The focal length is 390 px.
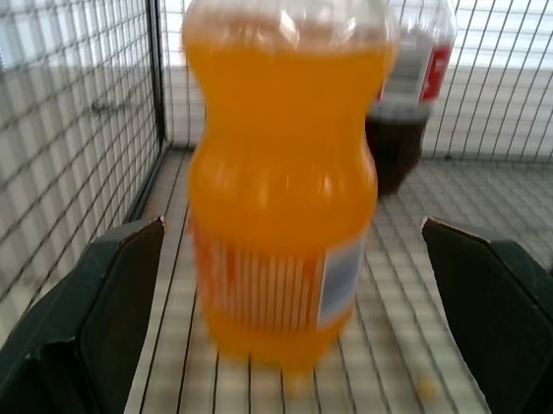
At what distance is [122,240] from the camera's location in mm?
77

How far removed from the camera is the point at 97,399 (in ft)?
0.204

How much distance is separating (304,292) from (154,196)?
0.464 ft

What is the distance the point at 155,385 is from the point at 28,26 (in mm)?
163

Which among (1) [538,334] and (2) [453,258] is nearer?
(1) [538,334]

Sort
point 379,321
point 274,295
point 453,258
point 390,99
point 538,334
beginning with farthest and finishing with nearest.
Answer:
point 390,99
point 379,321
point 274,295
point 453,258
point 538,334

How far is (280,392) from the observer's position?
0.486ft

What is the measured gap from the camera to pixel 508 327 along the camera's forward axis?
0.235ft

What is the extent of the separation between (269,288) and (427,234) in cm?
5.1

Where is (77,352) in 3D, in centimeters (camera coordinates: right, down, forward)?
(-3.0, 2.2, 5.7)

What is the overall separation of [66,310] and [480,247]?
0.079 metres

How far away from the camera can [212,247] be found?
12.2 cm

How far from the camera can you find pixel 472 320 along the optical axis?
83 millimetres

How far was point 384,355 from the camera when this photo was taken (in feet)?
0.543

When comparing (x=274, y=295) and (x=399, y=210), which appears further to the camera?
(x=399, y=210)

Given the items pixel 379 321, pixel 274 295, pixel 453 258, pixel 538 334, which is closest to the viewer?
pixel 538 334

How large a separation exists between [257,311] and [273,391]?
0.038 m

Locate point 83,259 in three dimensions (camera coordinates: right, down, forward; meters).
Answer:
(-0.037, 0.010, 0.073)

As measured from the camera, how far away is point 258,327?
14.1 centimetres

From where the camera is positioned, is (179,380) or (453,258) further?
(179,380)

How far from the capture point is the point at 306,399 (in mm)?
146

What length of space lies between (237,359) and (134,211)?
0.109 metres

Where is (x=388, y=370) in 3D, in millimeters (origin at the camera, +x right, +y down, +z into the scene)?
(46, 67, 160)
